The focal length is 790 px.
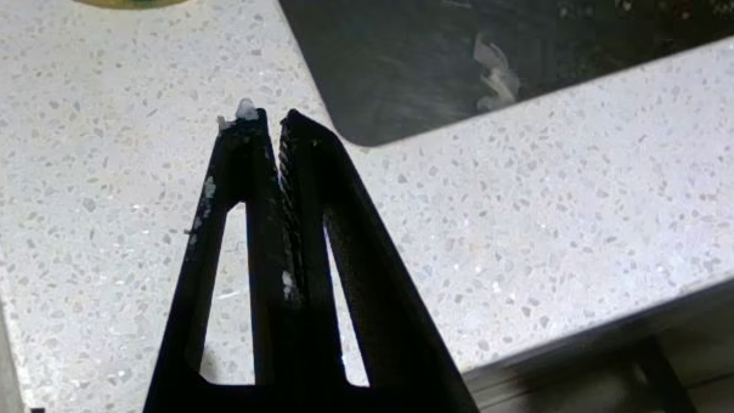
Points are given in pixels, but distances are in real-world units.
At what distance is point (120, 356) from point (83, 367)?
0.014 m

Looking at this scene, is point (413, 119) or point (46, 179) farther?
point (413, 119)

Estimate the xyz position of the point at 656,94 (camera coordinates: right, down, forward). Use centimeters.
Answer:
(11.8, -4.8, 36.1)

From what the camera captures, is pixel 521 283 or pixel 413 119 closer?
pixel 521 283

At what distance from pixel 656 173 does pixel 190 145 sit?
18.8 centimetres

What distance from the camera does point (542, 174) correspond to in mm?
337

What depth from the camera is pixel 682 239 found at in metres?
0.335

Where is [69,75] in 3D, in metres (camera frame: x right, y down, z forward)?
(-0.129, -0.057, 0.327)

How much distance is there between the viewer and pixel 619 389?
1.121m

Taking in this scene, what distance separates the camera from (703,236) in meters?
0.338

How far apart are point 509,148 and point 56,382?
200 millimetres

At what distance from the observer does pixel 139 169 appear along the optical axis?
0.312 m

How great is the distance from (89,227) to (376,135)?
1.013 ft

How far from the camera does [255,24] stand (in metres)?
0.349

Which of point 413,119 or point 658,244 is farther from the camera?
point 413,119

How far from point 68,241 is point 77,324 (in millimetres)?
35

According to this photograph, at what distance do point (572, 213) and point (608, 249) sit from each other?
0.73 inches

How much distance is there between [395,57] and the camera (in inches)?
23.94

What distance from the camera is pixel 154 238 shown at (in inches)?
11.83

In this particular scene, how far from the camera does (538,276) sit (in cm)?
32.0

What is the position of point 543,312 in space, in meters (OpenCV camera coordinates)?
(0.063, 0.039, 0.314)
